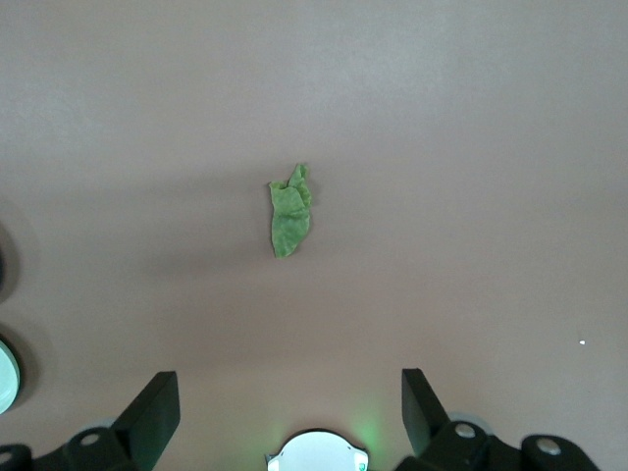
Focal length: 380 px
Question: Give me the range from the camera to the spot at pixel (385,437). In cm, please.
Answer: 70.2 centimetres

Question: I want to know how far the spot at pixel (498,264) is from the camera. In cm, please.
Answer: 59.9 centimetres

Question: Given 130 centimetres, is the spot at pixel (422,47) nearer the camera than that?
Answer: Yes

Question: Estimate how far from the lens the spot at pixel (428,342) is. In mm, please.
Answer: 642 millimetres

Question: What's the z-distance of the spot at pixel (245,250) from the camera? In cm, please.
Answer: 58.9 centimetres

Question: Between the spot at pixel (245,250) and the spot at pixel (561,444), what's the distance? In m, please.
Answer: 0.525 metres

